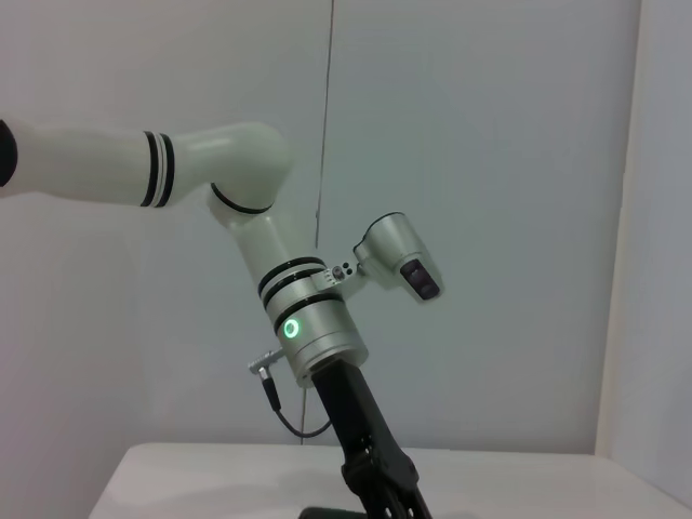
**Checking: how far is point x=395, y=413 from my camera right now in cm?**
73.8

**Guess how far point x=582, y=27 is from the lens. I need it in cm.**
74.1

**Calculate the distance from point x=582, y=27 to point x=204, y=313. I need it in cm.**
52.2

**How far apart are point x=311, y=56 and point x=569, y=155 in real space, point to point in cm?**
31.4

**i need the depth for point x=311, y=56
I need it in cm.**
68.0

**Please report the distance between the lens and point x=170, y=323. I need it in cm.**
67.9

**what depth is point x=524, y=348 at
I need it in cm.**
76.6

